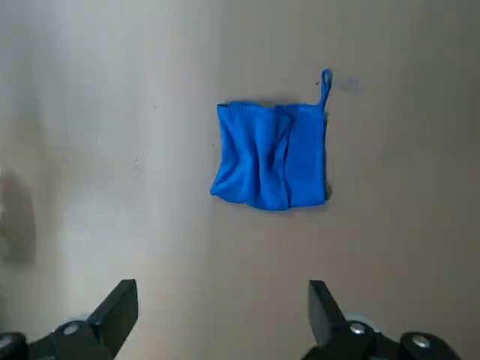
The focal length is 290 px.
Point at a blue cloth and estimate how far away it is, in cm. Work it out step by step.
Pixel: (272, 164)
Edge pixels: (220, 135), (324, 141)
Size in pixels = sqrt((324 - 220)^2 + (141 - 135)^2) = 104 px
Actual size: about 14.3 cm
Depth = focal length * actual size / size in pixels = 290 * 14.3 / 104 = 39.9 cm
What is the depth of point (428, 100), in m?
0.388
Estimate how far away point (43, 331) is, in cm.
50.6
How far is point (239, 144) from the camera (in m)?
0.395
